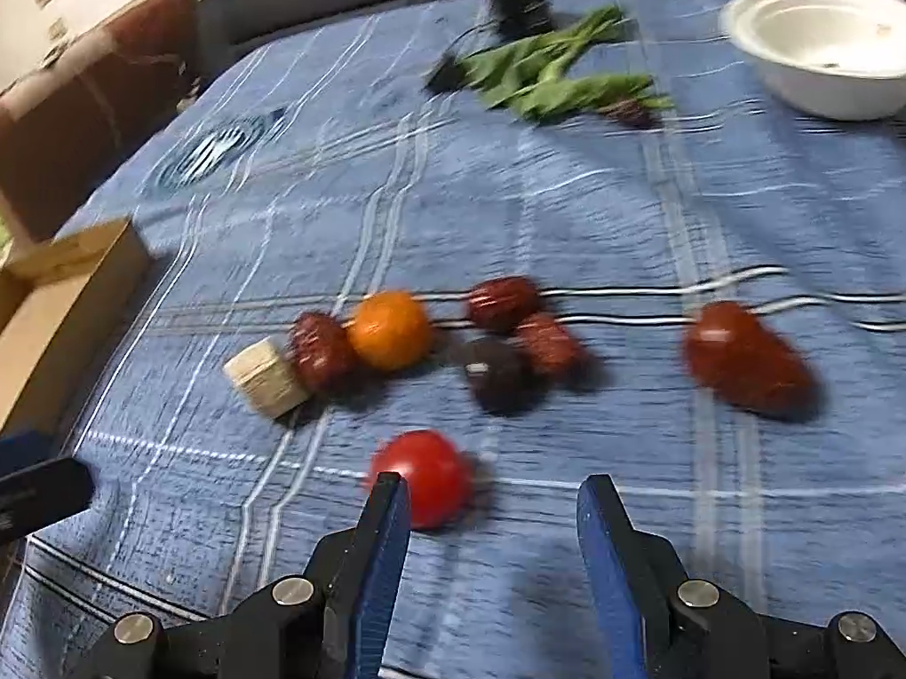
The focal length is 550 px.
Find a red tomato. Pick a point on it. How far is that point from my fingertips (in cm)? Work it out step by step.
Where the fingertips would meet: at (494, 496), depth ≈ 12.9 cm
Red tomato: at (427, 476), depth ≈ 15.3 cm
Forward = object depth − fingertip depth = 15.3 − 12.9 = 2.4 cm
Right of the fingertips ≈ -1.9 cm
Down from the fingertips ≈ 0.1 cm
Distance = √(forward² + right² + down²) = √(2.4² + (-1.9)² + 0.1²) = 3.1 cm
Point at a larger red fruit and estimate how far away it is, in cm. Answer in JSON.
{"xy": [747, 355], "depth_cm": 15.6}
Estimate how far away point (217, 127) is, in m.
0.48
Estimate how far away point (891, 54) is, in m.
0.25
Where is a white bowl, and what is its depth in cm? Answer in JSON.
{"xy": [837, 44], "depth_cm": 28.3}
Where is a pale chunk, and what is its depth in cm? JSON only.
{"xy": [266, 377], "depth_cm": 19.3}
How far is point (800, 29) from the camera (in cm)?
29.0
